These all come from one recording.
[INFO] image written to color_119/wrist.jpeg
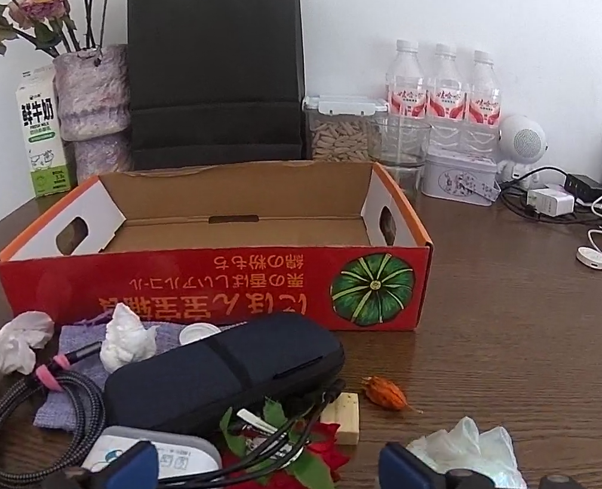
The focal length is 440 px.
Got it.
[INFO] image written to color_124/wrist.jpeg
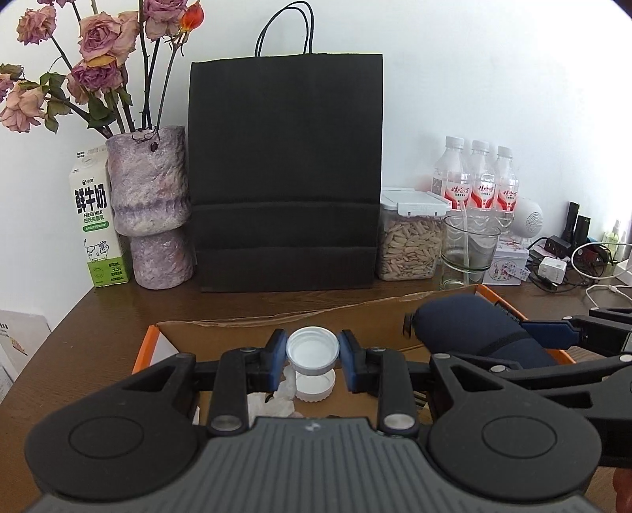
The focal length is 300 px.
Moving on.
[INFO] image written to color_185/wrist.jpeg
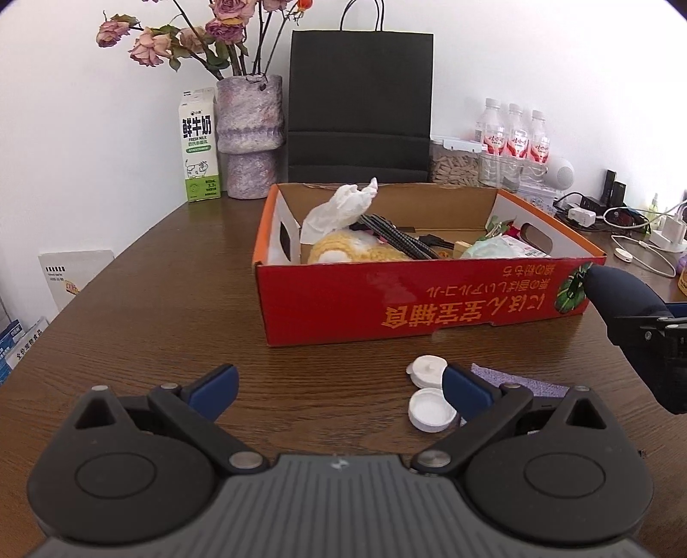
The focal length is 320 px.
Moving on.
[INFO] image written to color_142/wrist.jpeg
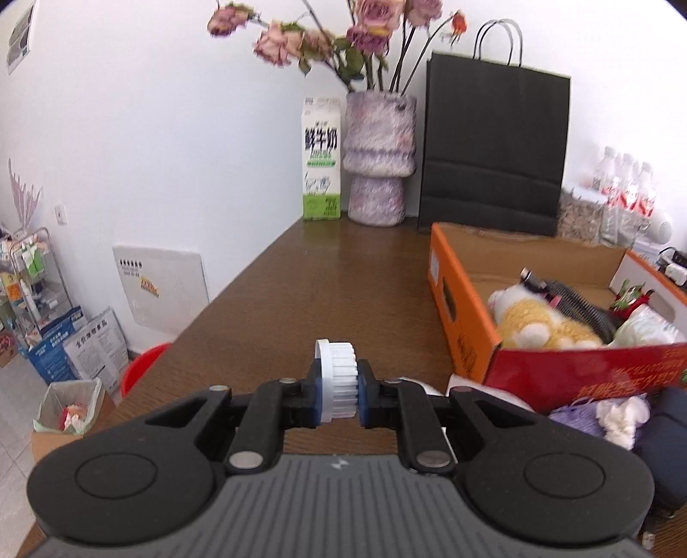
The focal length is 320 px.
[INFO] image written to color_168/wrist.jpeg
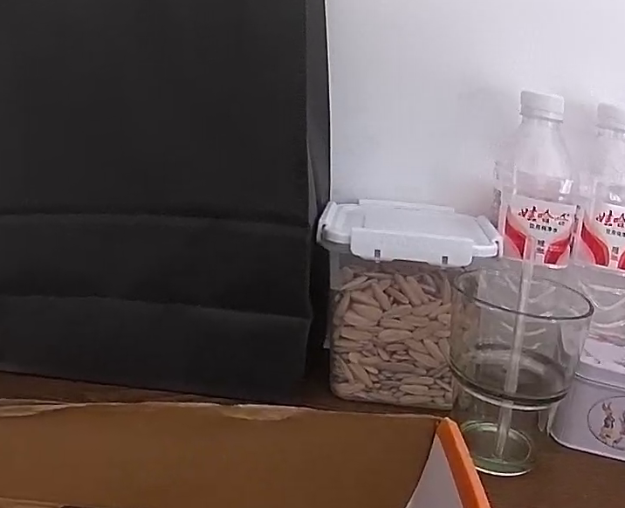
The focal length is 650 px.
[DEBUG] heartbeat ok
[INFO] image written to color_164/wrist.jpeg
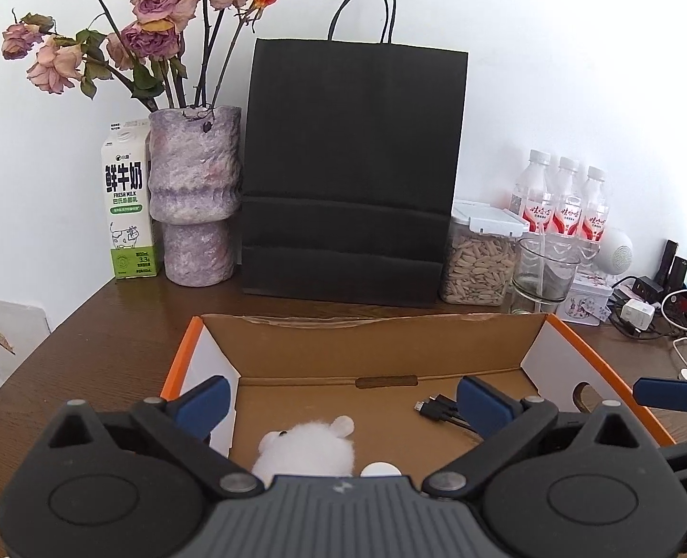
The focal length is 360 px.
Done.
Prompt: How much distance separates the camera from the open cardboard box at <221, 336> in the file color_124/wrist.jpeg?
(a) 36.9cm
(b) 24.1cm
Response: b

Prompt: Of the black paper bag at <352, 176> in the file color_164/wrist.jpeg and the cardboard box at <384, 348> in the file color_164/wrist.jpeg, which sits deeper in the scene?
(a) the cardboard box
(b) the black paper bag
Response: b

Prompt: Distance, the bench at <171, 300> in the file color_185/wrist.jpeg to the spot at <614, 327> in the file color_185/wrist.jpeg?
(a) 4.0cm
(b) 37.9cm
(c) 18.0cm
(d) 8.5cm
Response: b

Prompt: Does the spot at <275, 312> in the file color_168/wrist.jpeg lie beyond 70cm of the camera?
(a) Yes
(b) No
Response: b

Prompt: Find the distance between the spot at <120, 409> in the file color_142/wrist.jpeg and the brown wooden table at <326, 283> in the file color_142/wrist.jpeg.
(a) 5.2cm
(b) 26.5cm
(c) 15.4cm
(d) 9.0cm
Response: b

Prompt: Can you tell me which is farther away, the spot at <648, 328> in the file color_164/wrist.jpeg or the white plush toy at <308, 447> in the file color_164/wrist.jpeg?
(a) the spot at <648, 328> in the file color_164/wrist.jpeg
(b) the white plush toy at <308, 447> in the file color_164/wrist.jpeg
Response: a

